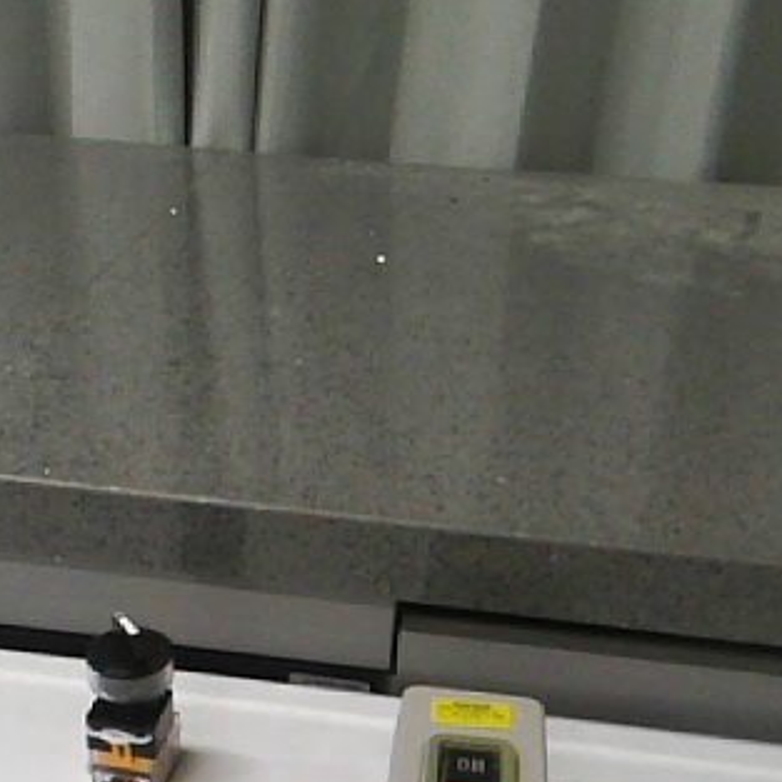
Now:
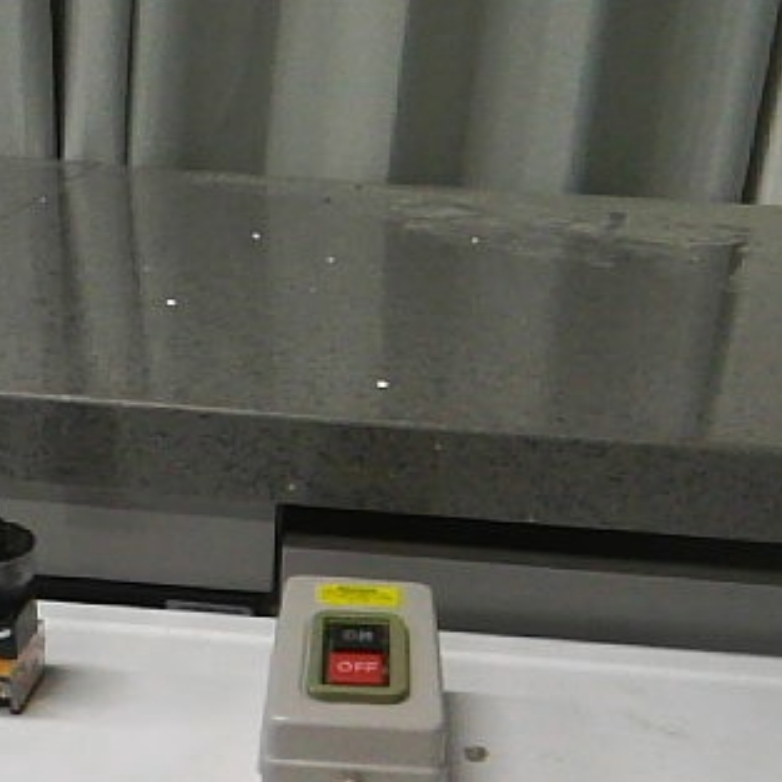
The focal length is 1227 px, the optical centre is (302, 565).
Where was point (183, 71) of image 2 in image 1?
[312, 57]
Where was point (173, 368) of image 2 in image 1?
[302, 457]
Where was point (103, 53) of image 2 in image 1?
[233, 42]
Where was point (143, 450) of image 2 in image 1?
[272, 549]
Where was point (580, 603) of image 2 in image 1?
[688, 697]
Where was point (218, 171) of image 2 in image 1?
[344, 154]
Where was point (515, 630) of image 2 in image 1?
[623, 717]
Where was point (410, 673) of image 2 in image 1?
out of view
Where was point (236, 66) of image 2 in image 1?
[364, 49]
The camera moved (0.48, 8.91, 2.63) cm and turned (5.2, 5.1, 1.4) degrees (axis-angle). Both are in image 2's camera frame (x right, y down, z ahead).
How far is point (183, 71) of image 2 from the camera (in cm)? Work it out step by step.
In image 1: (312, 57)
Lens distortion: small
With the camera's turn undone = (312, 57) rotated by (-5.2, -5.1, -1.4) degrees = (193, 183)
Parallax in y = 183 - 71 = 112 px
Pixels from centre = 183 - 565 = -382 px
Depth = (focal length × move down - pixels from centre × move ahead) / parallax = (1227 × 8.91 - (-382) × 2.63) / 112 = (10932.57 - (-1004.66)) / 112 = 11937.23 / 112 = 106.6 cm
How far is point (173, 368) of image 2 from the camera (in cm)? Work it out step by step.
In image 1: (302, 457)
Lens distortion: small
With the camera's turn undone = (302, 457) rotated by (-5.2, -5.1, -1.4) degrees = (191, 570)
Parallax in y = 570 - 368 = 202 px
Pixels from centre = 570 - 565 = 5 px
Depth = (focal length × move down - pixels from centre × move ahead) / parallax = (1227 × 8.91 - 5 × 2.63) / 202 = (10932.57 - 13.15) / 202 = 10919.42 / 202 = 54.1 cm
